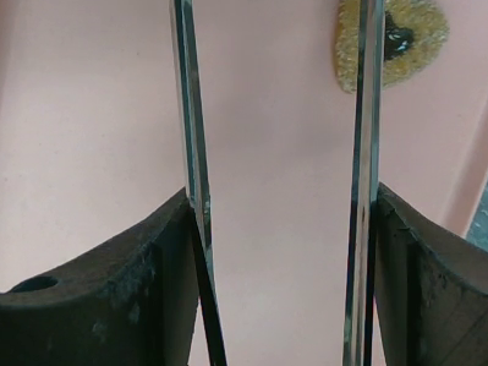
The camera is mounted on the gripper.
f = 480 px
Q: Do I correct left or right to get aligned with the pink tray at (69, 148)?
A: That's left.
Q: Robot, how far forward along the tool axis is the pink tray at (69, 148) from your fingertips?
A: I'd say 1.4 in.
